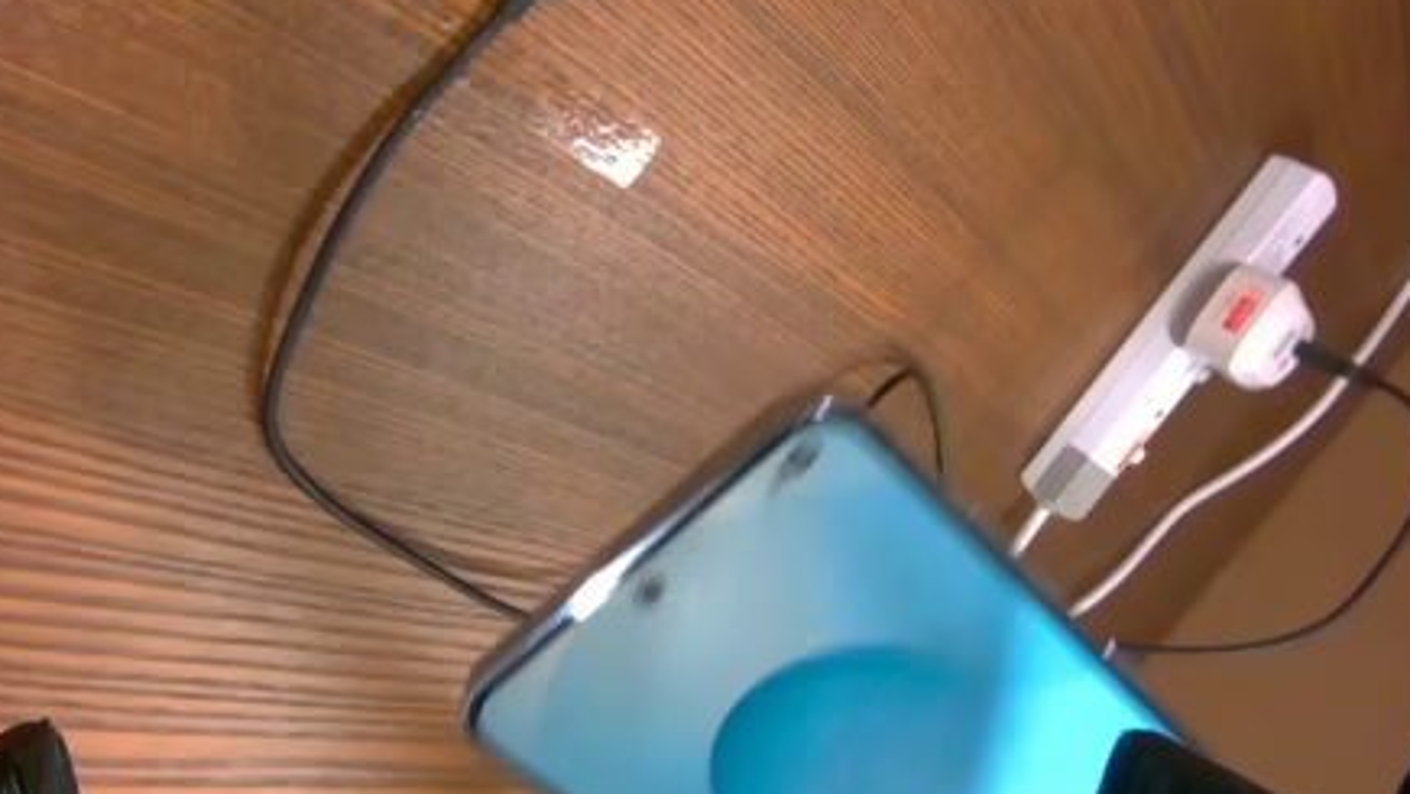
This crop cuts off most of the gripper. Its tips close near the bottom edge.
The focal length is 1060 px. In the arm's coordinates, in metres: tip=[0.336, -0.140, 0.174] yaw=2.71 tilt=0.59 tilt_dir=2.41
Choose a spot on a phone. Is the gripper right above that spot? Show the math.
Phone: pixel (811, 704)
Going straight down, the gripper lands at: (126, 128)
Offset right in the image ≈ 0.042 m
Offset up in the image ≈ -0.029 m
Image right, in the arm's axes = (cos(yaw), sin(yaw)) = (cos(2.71), sin(2.71)) = (-0.908, 0.418)
Image up, in the arm's axes = (-sin(yaw), cos(yaw)) = (-0.418, -0.908)
Move = offset right × image right + offset up × image up = 0.042 × (-0.908, 0.418) + (-0.029) × (-0.418, -0.908) = (-0.026, 0.044) m
Goal = tip + move = (0.336, -0.140) + (-0.026, 0.044) = (0.310, -0.096) m
Length of the move = √((-0.026)² + 0.044²) = 0.051 m
Lined up (within 0.02 m)? 0.051 ≥ 0.02, so no
